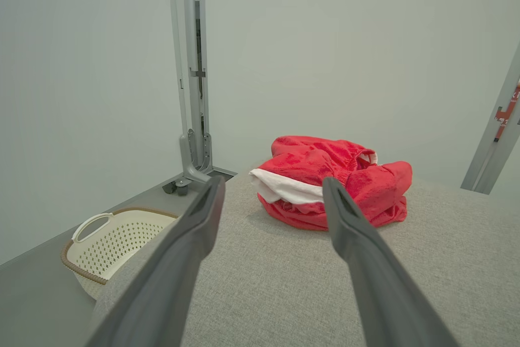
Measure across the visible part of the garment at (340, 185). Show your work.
Real size: about 20.4 cm
Edges: (250, 177), (404, 192)
Size in pixels = sqrt((404 - 250)^2 + (192 - 177)^2) = 155 px
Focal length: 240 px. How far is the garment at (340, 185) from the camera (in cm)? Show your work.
Depth = focal length * real size / size in pixels = 240 * 20.4 / 155 = 31.6 cm
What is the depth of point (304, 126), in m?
0.90
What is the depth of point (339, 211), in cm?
8.5
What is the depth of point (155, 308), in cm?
5.6
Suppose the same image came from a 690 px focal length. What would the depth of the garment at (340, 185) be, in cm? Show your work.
Depth = focal length * real size / size in pixels = 690 * 20.4 / 155 = 90.8 cm
